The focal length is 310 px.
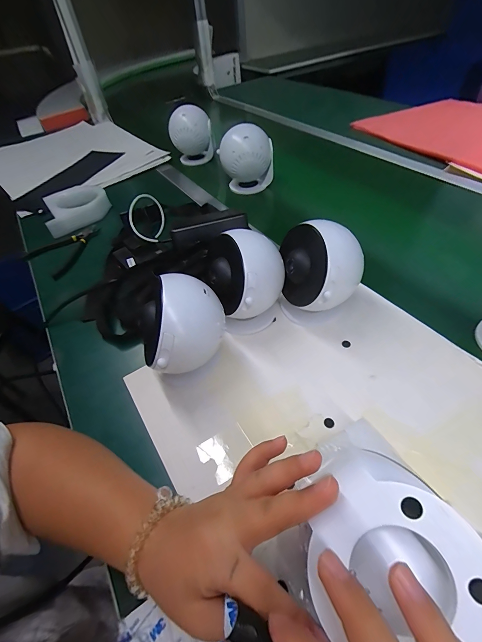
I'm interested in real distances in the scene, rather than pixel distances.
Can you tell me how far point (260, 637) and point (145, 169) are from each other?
898 millimetres

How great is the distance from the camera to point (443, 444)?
29.9cm

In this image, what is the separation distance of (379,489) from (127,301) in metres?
0.405

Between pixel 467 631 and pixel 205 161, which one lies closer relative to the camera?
pixel 467 631

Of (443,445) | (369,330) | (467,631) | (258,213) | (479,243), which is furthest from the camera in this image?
(258,213)

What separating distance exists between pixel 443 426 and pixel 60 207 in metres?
0.747

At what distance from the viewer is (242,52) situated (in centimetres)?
169.6

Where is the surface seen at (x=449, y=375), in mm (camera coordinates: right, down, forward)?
(226, 59, 332)

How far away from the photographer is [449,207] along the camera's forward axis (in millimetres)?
1112

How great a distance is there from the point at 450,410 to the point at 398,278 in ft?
3.881

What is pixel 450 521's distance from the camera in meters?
0.150

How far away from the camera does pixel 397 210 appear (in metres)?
1.444

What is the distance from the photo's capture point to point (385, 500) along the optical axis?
0.160 m

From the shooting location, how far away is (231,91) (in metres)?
1.325

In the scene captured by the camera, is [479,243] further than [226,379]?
Yes

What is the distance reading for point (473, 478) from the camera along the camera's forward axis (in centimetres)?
28.1

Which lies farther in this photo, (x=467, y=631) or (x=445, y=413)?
(x=445, y=413)

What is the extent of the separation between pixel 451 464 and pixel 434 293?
3.718 ft

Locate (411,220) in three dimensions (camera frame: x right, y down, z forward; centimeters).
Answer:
(79.6, -46.9, 143.0)

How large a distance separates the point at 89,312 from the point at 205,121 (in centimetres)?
57.6

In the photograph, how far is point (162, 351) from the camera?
0.295 meters

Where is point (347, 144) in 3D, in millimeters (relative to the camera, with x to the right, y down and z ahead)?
(303, -504, 873)

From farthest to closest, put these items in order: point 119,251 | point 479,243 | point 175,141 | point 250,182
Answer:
point 479,243
point 175,141
point 250,182
point 119,251
